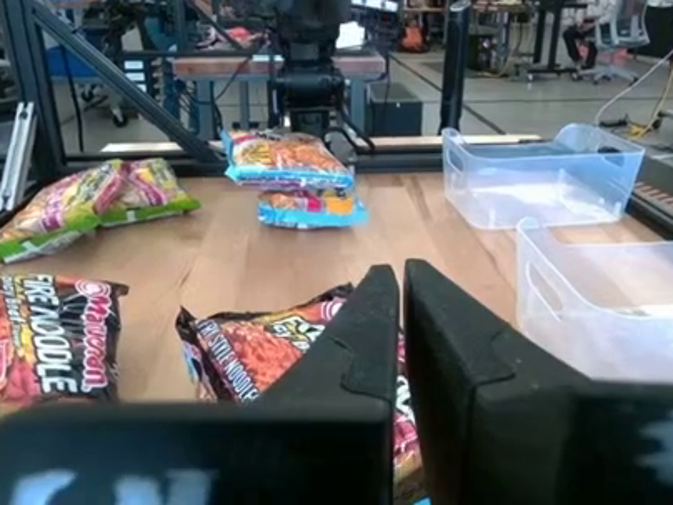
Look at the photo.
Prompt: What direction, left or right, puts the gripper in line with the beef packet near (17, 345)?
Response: For the beef packet near (17, 345), it's left.

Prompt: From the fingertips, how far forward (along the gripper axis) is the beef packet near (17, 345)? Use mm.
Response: Something like 160 millimeters.

